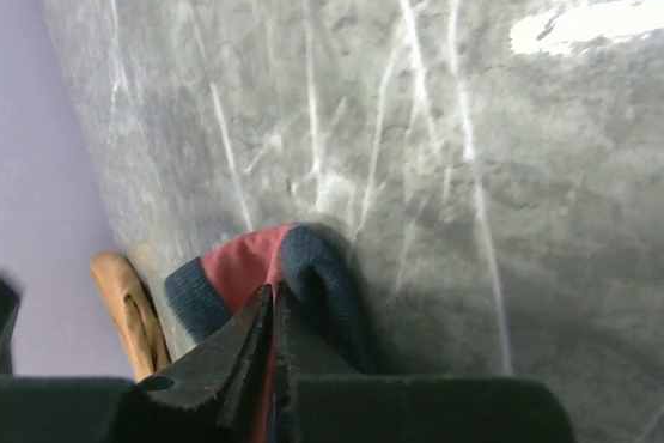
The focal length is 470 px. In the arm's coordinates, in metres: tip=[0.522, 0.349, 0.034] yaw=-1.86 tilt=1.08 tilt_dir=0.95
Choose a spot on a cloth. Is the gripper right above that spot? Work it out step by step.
Cloth: pixel (211, 287)
Where the gripper would land: (301, 285)
Error right in the picture: about -0.013 m
Error up in the picture: about 0.000 m
Picture right, in the arm's axes = (cos(yaw), sin(yaw)) = (cos(-1.86), sin(-1.86)) = (-0.285, -0.958)
Picture up, in the arm's axes = (-sin(yaw), cos(yaw)) = (0.958, -0.285)
Move = error right * picture right + error up * picture up = -0.013 * (-0.285, -0.958) + 0.000 * (0.958, -0.285) = (0.004, 0.012) m
New position = tip + move = (0.522, 0.349) + (0.004, 0.012) = (0.526, 0.361) m
Distance to move = sqrt(0.004^2 + 0.012^2) = 0.013 m
Lined up (within 0.02 m)? 0.013 < 0.02, so yes
